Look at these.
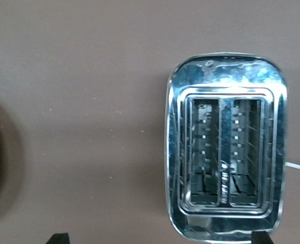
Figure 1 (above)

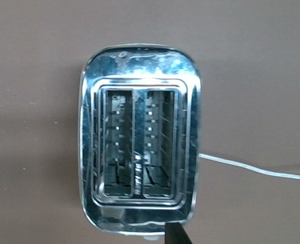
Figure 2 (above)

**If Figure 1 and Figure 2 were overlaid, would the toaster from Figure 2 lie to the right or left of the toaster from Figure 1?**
left

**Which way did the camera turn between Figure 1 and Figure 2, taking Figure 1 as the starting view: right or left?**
right

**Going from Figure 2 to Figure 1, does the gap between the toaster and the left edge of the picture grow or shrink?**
grow

